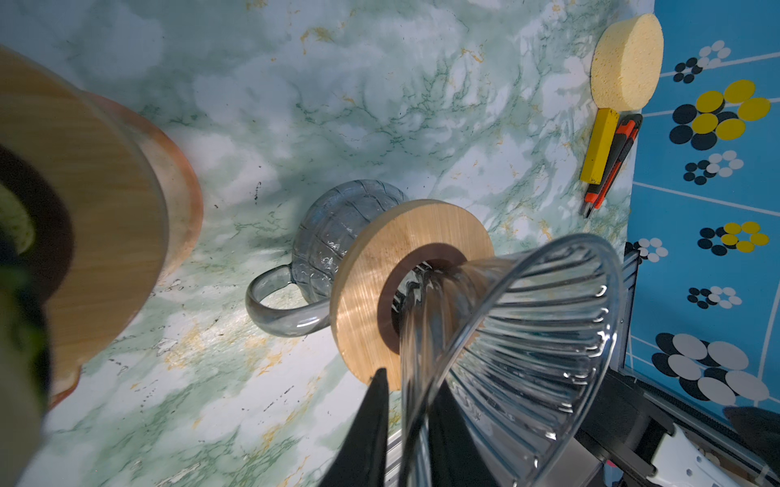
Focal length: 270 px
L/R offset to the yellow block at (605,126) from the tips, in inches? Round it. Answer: I'd say 10 in right.
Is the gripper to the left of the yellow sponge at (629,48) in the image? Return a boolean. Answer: true
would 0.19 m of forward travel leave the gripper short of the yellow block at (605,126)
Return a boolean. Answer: true
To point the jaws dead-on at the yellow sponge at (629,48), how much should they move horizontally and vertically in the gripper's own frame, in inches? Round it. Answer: It's 10 in right and 5 in up in the gripper's frame.
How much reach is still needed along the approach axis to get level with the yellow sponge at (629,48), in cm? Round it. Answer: About 30 cm.
